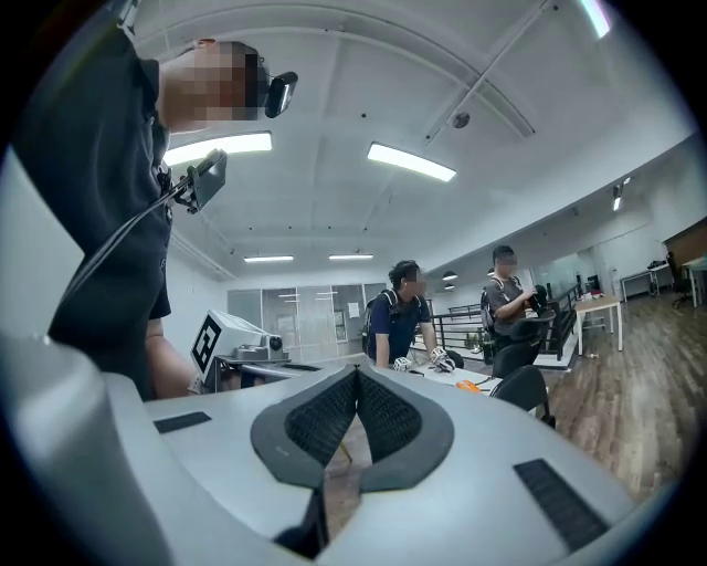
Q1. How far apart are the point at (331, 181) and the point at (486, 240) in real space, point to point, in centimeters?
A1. approx. 308.8 centimeters

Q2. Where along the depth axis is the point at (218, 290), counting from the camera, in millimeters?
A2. approx. 4088 millimeters

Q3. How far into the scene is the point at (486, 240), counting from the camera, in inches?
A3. approx. 101.3 inches

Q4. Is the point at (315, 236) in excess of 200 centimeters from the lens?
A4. yes

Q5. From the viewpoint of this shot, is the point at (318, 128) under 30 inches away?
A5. no

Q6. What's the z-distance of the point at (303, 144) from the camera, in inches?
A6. approx. 78.6 inches

